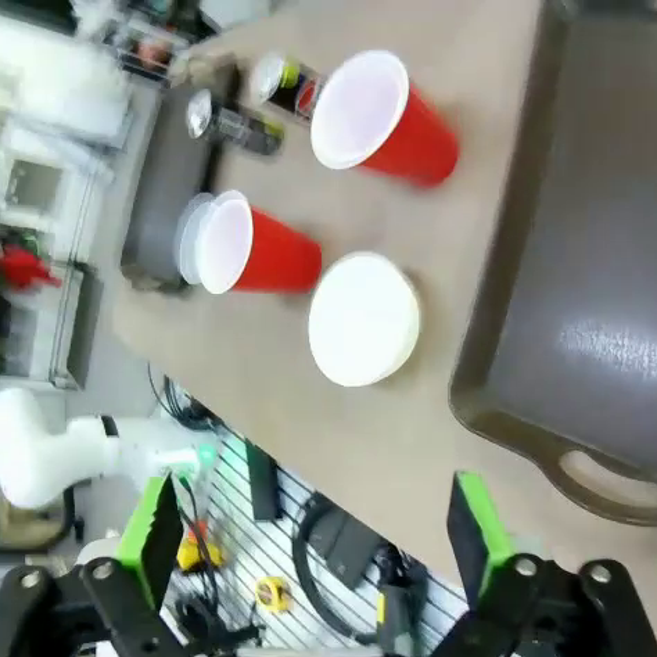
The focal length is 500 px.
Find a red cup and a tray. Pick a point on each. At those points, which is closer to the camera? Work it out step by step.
Red cup: pixel (248, 252), depth ≈ 46.5 cm
Tray: pixel (599, 368), depth ≈ 31.1 cm
Compare the depths: 31.1 < 46.5
Closer: tray
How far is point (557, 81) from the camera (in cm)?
34.1
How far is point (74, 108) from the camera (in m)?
3.650
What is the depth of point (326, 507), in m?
0.684
